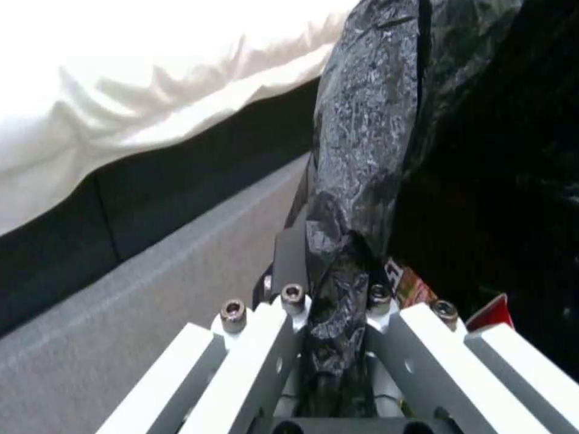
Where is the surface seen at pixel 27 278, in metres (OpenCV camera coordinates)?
(-0.274, 0.048, 0.312)

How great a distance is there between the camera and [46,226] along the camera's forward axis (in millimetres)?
317

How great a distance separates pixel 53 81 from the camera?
0.805 feet

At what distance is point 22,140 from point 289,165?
416 millimetres

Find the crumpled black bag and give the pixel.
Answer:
(358, 155)

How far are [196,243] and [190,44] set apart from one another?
8.02 inches

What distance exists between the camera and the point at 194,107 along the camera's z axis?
360 mm

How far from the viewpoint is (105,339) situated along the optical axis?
0.36 meters

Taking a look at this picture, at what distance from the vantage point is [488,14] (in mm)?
114

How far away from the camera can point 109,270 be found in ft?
1.23

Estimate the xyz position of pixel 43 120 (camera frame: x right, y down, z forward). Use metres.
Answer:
(-0.202, -0.060, 0.246)

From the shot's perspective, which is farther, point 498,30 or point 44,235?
point 44,235

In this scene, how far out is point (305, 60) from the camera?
477 mm

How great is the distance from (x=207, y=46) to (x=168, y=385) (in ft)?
1.10

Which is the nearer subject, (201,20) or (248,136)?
(201,20)

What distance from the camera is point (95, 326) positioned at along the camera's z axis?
35.2 cm

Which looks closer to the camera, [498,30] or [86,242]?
[498,30]

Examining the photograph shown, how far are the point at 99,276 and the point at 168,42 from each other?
226 millimetres
